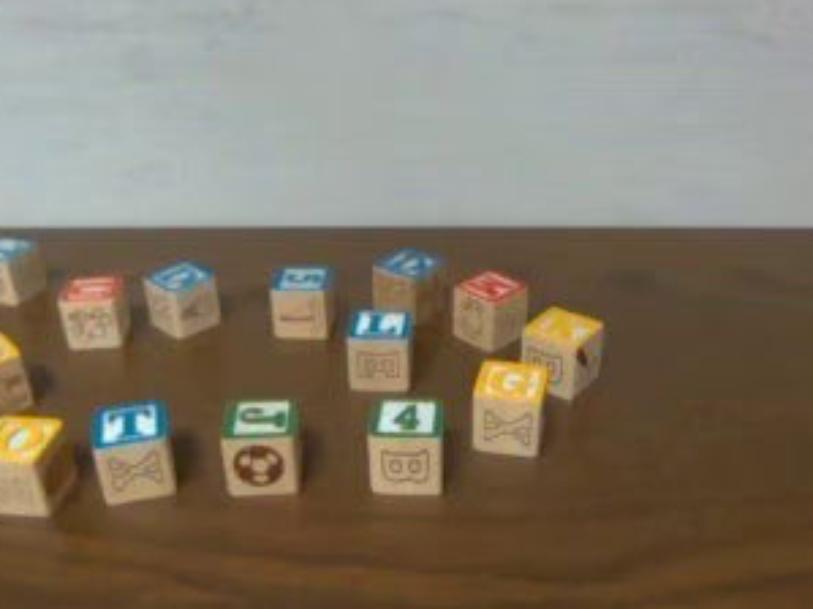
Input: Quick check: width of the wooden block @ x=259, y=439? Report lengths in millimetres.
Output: around 32 millimetres
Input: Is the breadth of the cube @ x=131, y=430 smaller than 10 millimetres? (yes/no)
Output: no
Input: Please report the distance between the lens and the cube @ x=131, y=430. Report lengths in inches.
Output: around 14.6 inches
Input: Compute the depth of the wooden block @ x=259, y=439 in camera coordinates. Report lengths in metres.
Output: around 0.366 metres
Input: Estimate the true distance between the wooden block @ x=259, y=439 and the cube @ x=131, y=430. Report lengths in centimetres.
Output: around 5.4 centimetres
